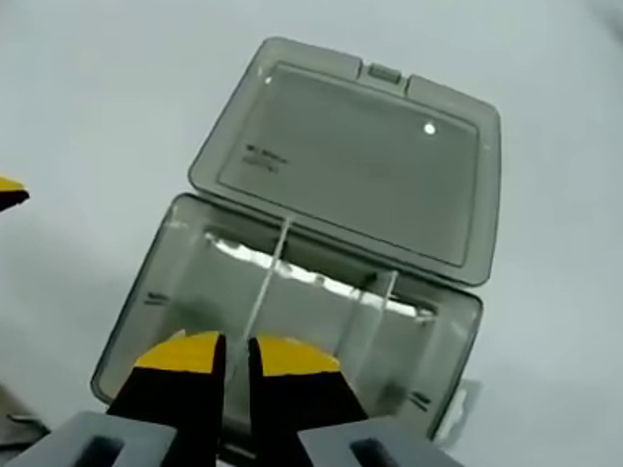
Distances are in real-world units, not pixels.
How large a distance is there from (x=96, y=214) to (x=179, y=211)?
8.7 centimetres

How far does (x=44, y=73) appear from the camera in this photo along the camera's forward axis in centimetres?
22.0

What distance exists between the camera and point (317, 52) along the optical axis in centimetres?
19.2

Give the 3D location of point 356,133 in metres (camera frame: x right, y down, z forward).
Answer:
(0.026, -0.055, 0.187)

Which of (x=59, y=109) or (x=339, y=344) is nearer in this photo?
(x=339, y=344)

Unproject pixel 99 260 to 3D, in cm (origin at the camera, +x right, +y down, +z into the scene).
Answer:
(-13.2, 2.1, 18.8)

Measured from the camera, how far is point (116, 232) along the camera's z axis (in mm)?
193

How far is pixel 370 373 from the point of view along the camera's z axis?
18.1 centimetres

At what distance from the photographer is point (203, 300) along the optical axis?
18.6 cm

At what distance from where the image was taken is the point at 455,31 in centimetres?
23.8

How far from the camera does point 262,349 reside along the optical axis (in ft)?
0.331

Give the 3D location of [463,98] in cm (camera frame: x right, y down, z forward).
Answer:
(9.8, -7.8, 18.8)

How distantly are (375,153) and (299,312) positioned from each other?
9.6cm

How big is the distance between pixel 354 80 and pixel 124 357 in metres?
0.201

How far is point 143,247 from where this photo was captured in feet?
0.628

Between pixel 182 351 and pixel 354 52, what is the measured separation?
8.88 inches

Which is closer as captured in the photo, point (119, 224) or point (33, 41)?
point (119, 224)

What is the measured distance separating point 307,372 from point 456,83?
0.228 m

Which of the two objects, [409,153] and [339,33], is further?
[339,33]

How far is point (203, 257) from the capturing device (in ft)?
0.626
